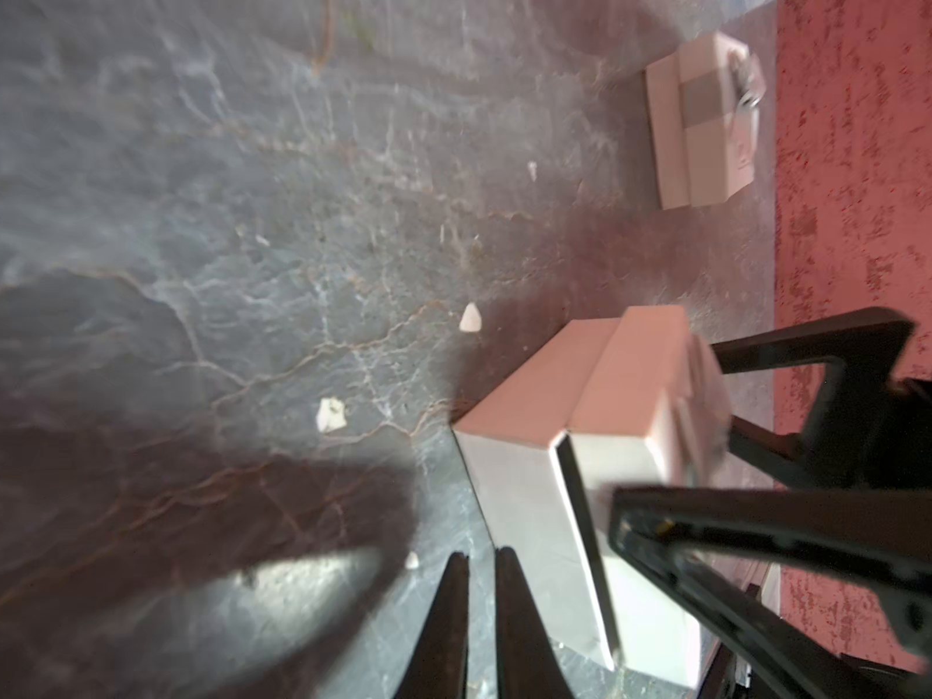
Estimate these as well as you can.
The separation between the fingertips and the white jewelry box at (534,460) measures 0.03m.
